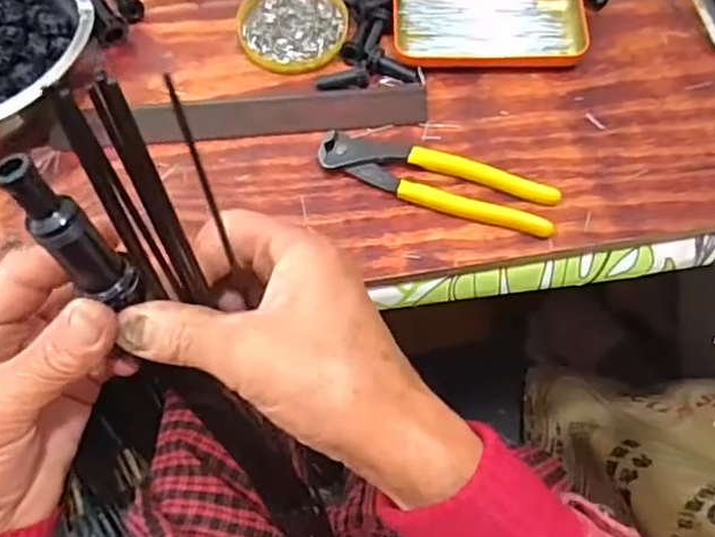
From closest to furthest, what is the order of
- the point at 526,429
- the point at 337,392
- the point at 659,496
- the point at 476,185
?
the point at 337,392, the point at 476,185, the point at 659,496, the point at 526,429

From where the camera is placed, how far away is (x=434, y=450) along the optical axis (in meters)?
0.242

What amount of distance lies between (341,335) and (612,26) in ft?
1.329

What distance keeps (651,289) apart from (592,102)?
26.95 inches

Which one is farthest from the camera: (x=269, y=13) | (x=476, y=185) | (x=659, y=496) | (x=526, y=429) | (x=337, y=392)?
(x=526, y=429)

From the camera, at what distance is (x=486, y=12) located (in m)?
0.522

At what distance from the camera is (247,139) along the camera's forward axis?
0.489m

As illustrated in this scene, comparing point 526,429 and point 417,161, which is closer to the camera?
point 417,161

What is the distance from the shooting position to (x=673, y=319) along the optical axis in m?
1.055

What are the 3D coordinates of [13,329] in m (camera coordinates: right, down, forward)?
(-0.141, 0.025, 0.279)

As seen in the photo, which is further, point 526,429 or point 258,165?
point 526,429

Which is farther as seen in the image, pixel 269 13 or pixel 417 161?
pixel 269 13

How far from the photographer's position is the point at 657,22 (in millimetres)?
519

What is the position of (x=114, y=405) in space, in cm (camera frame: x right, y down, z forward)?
(-41.4, 23.3, 115.3)

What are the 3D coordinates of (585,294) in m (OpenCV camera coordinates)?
(0.400, 0.045, 1.153)

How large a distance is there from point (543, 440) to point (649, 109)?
686mm

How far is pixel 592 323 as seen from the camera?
3.751ft

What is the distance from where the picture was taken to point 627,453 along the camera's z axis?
0.793m

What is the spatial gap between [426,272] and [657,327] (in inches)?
30.63

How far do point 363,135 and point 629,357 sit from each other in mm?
810

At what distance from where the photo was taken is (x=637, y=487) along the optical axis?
2.428 feet

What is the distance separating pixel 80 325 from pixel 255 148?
25.8 cm

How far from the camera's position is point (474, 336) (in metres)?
1.217
